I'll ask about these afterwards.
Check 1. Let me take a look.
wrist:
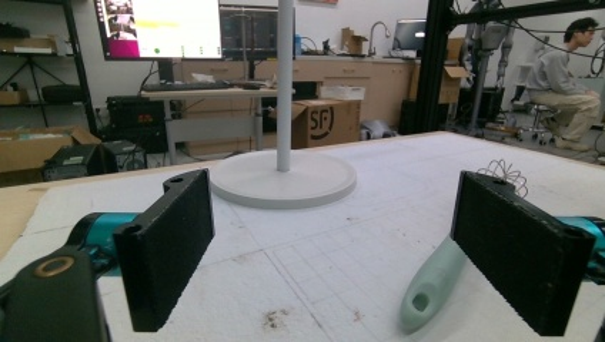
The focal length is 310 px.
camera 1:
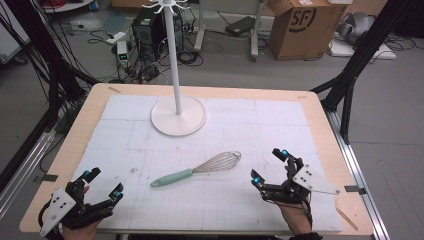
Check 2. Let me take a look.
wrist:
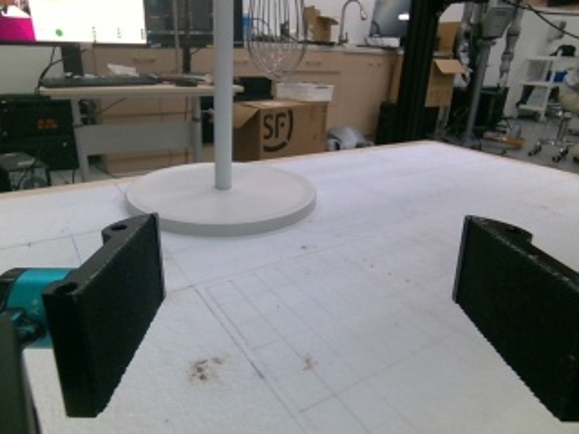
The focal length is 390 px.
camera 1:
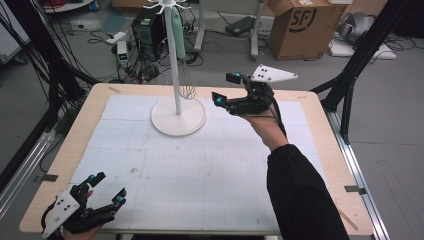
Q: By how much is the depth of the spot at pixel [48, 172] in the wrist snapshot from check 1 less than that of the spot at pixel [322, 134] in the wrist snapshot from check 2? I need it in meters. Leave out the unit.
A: 0.88
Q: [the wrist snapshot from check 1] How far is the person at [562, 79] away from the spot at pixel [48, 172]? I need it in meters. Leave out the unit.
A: 4.04
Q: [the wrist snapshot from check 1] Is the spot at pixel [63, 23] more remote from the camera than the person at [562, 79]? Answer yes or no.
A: no
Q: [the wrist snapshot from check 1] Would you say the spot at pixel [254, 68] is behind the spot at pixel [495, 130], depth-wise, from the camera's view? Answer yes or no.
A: no
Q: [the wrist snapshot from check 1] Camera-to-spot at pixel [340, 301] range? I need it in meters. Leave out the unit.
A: 0.22
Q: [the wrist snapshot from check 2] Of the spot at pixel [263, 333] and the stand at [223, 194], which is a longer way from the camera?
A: stand at [223, 194]
